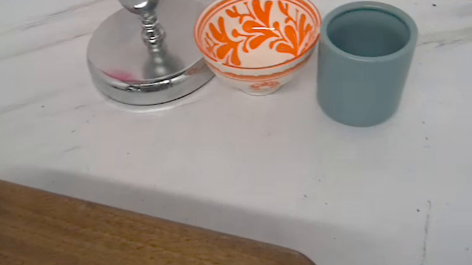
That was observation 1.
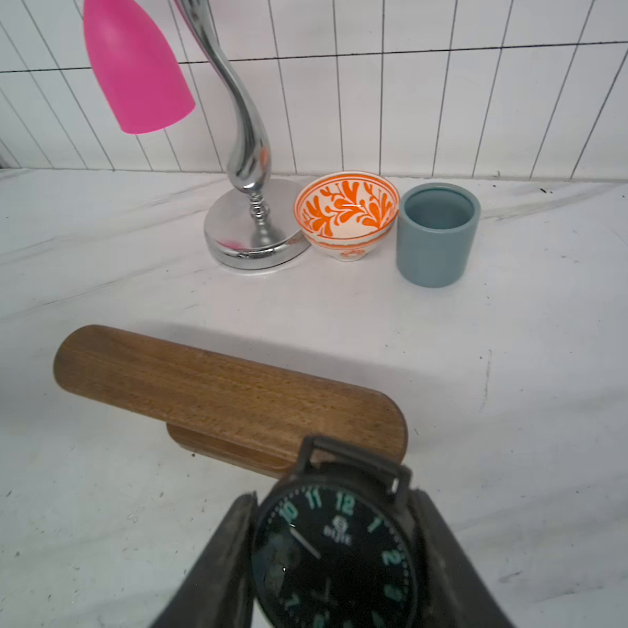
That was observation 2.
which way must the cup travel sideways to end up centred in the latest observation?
left
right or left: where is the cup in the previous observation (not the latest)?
right
